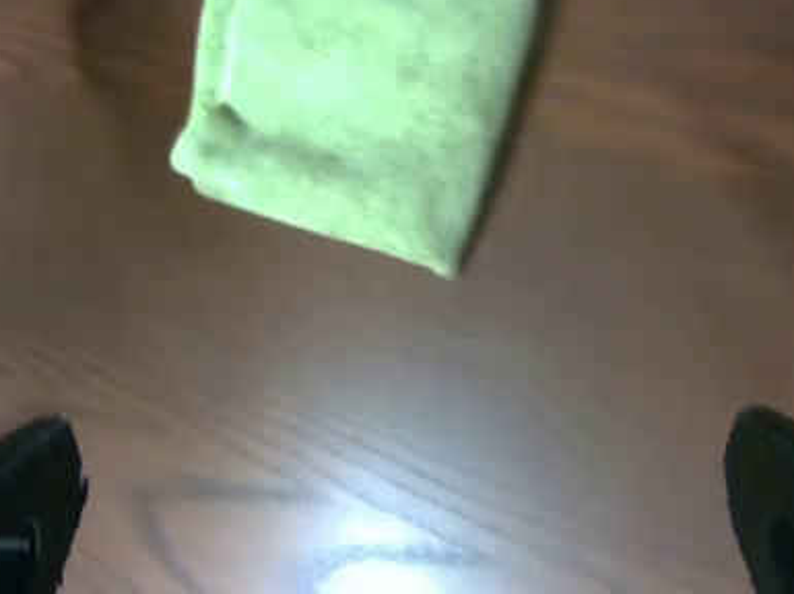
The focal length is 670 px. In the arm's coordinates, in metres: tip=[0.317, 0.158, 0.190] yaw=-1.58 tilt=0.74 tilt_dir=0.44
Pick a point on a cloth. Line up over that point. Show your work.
Cloth: pixel (366, 38)
Going straight down, the gripper lands at: (571, 405)
Gap right in the image ≈ -0.075 m
Gap up in the image ≈ 0.156 m
Image right, in the arm's axes = (cos(yaw), sin(yaw)) = (cos(-1.58), sin(-1.58)) = (-0.009, -1.000)
Image up, in the arm's axes = (-sin(yaw), cos(yaw)) = (1.000, -0.009)
Move = gap right × image right + gap up × image up = -0.075 × (-0.009, -1.000) + 0.156 × (1.000, -0.009) = (0.157, 0.074) m
Target = tip + move = (0.317, 0.158) + (0.157, 0.074) = (0.474, 0.232) m
Distance to move = √(0.157² + 0.074²) = 0.174 m
Lined up to begin with (within 0.02 m)? 0.174 ≥ 0.02, so no
